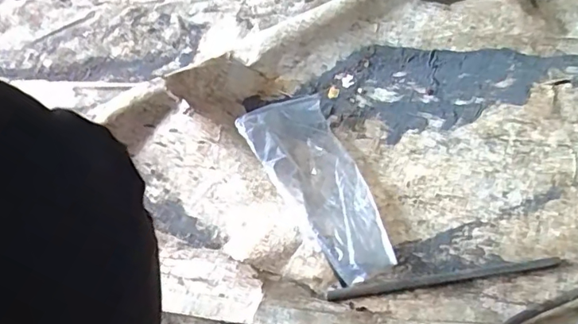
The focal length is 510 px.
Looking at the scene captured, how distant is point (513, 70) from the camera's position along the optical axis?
0.84m

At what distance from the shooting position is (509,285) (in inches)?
24.93

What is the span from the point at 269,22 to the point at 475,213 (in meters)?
0.48

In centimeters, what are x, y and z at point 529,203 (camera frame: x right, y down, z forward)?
(33.0, 5.7, 69.2)

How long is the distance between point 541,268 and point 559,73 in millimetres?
358

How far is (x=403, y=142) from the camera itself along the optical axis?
0.77 meters

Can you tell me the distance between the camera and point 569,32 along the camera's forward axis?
2.770 feet

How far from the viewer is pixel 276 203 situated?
0.70 m

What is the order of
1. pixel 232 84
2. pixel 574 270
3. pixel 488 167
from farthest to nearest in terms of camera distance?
pixel 232 84 → pixel 488 167 → pixel 574 270

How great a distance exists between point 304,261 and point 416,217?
16.7 centimetres

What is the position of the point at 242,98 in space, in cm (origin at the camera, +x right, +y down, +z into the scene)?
(-7.4, -10.0, 81.0)

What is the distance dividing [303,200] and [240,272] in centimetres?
13.0

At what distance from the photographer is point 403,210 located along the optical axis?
0.70m

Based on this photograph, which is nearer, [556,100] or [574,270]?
[574,270]

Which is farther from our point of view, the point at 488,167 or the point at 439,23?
the point at 439,23

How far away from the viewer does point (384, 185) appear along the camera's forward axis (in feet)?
2.39

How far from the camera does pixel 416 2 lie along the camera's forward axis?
878 mm

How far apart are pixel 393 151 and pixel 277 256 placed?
0.24 m

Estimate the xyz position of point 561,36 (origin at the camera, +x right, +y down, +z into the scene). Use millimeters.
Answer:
(458, -210, 843)

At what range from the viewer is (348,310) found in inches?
24.69

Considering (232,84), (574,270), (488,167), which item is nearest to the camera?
(574,270)

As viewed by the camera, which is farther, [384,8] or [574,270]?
[384,8]

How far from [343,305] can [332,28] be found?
473 millimetres
